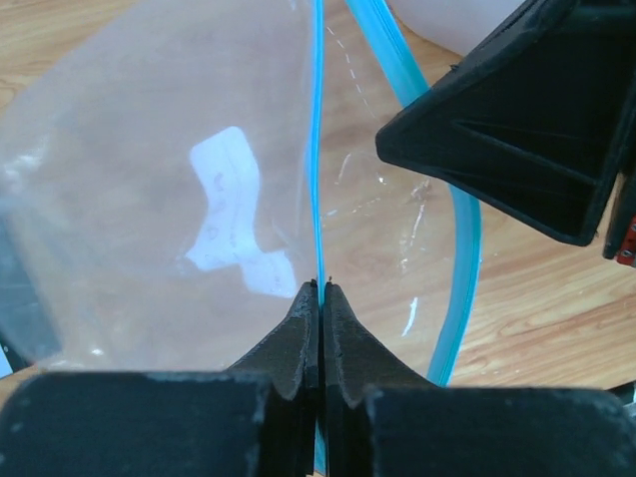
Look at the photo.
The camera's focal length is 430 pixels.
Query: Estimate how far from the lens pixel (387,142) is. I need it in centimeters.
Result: Around 15.7 cm
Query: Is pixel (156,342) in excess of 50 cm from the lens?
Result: No
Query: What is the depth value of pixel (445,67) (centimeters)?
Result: Around 34.8 cm
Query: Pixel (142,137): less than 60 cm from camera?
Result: Yes
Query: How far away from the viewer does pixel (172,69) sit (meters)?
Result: Around 0.347 m
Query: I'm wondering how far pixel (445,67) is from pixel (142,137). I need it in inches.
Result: Around 9.8 in
